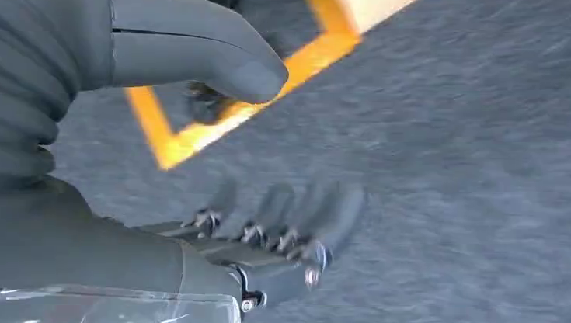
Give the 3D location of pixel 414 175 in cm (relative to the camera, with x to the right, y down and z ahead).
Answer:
(22.7, 2.4, 58.9)

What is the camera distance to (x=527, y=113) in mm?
553

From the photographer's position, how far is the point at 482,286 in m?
0.57

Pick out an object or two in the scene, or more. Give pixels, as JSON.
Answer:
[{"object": "yellow floor marking", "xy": [210, 133]}]

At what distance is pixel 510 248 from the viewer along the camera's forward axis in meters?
0.56

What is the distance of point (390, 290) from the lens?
0.59m

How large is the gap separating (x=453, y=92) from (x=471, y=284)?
33.4cm

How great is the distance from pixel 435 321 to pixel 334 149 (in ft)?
1.16

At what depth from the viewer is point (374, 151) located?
0.60 metres

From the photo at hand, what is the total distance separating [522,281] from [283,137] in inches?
18.89

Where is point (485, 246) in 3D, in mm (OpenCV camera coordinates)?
(343, 146, 566)

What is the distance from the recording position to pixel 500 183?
0.56 m

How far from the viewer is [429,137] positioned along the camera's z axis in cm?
58.5

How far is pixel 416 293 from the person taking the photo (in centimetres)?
58.7

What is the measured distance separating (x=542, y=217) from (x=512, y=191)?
0.209 feet
